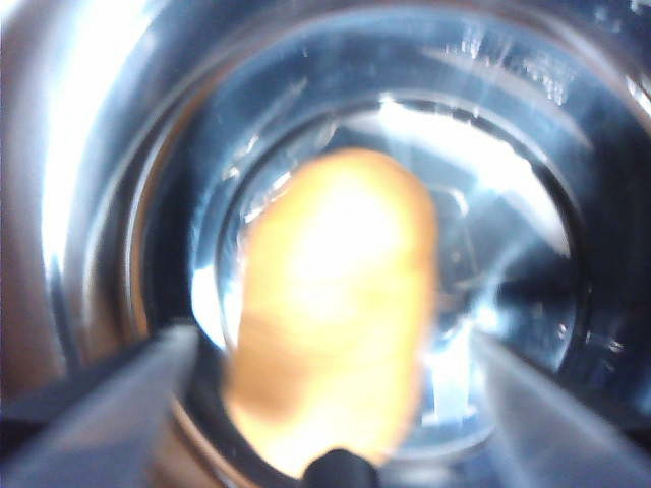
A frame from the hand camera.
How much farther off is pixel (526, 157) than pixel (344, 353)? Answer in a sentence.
The distance from the camera to pixel (526, 157) exceeds that to pixel (344, 353) by 5.2 centimetres.
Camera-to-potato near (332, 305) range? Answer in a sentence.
In camera coordinates, the potato near (332, 305) has a depth of 11.4 centimetres.
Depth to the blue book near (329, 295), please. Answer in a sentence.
I can't tell, because I don't see any blue book.
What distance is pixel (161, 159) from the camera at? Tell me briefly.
The distance from the camera to pixel (161, 159) is 14.3 centimetres.
